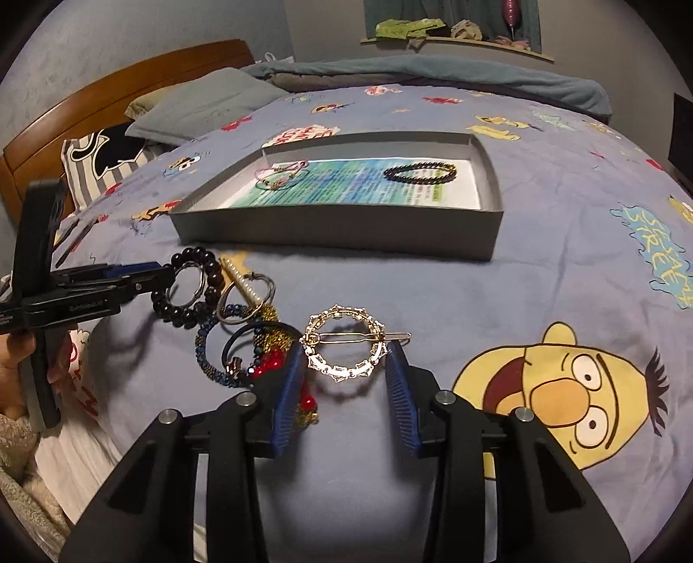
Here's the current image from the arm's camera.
Need the closer of the point at <366, 389> and the point at <338, 62> to the camera.
Answer:
point at <366, 389>
Which one is more in the foreground, the point at <540, 344> or the point at <140, 195>?
Answer:
point at <540, 344>
Work out how far the round gold hair clip located at <344, 348> is from the point at <366, 389>. Report lengths in inches. Number only.
Answer:
1.0
